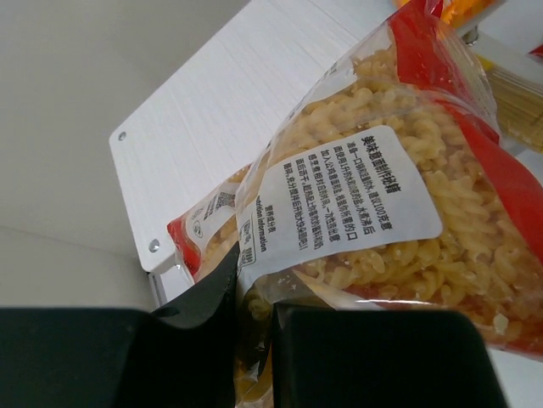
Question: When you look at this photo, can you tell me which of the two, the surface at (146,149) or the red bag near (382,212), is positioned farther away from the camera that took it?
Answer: The surface at (146,149)

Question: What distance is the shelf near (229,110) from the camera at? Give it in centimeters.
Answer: 30.9 centimeters

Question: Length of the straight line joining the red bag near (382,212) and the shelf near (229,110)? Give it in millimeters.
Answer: 249 millimeters

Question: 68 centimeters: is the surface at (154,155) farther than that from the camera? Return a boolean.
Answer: False

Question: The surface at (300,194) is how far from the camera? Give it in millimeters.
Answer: 97 millimeters

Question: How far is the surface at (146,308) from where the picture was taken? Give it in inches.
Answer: 29.8 inches

